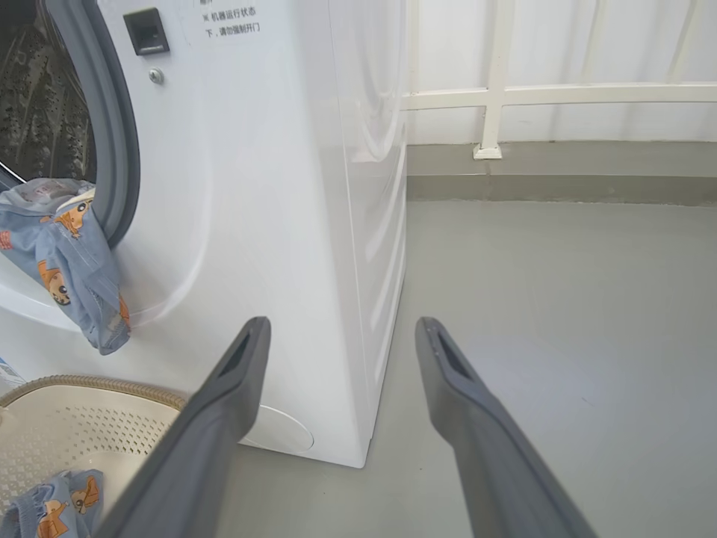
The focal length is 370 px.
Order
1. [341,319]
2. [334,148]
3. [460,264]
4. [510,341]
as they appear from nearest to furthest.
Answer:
[334,148], [341,319], [510,341], [460,264]

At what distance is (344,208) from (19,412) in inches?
18.30

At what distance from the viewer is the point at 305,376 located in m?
0.306

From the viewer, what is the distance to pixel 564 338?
0.542 meters

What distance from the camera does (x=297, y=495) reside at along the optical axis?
0.401m

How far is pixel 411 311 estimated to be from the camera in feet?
1.995

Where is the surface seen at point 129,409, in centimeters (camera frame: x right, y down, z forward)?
(-26.4, 16.3, 39.7)

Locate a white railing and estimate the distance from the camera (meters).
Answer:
(600, 93), 0.787 meters

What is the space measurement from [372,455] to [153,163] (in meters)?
0.380

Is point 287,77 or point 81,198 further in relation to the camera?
point 81,198

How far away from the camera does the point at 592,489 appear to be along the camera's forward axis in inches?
15.02

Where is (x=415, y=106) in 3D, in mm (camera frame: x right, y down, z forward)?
(132, -375, 848)

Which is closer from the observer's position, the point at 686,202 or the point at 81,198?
the point at 81,198

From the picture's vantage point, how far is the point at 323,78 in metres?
0.185

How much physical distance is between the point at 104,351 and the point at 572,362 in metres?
0.552

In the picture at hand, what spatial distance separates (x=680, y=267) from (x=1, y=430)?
1.007 metres

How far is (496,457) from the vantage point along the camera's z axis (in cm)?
6.5

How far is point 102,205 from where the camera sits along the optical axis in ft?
0.851
